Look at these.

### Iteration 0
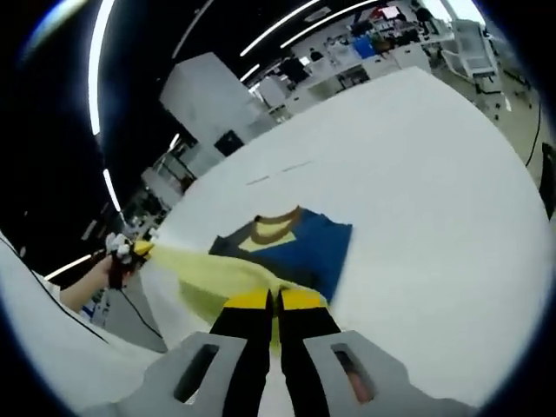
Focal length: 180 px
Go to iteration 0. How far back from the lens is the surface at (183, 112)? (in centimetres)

291.4


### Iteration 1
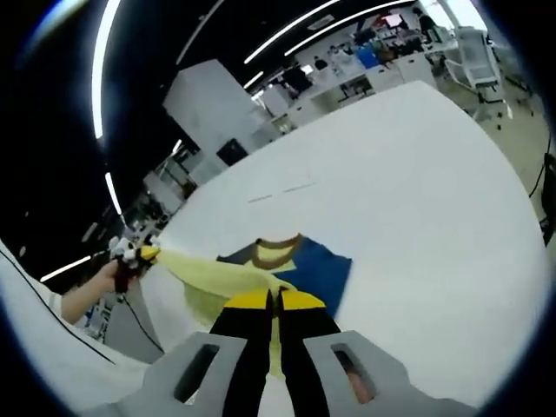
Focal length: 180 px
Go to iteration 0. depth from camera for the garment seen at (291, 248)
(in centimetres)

28.7

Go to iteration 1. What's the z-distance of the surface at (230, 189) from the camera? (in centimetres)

96.5

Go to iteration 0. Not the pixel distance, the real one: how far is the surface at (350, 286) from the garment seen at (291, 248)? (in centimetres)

12.1

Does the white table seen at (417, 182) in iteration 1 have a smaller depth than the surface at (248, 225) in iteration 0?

yes

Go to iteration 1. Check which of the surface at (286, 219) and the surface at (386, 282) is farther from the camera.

surface at (286, 219)

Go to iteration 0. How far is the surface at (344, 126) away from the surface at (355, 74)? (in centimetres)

413.0

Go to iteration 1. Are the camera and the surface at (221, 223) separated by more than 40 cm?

yes

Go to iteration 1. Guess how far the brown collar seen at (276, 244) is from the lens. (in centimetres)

37.2

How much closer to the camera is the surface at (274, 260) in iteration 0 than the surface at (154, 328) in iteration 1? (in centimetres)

14.2

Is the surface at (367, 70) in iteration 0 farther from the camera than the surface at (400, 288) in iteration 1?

yes

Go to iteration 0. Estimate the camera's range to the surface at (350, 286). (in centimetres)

18.5

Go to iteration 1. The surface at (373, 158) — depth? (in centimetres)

36.6

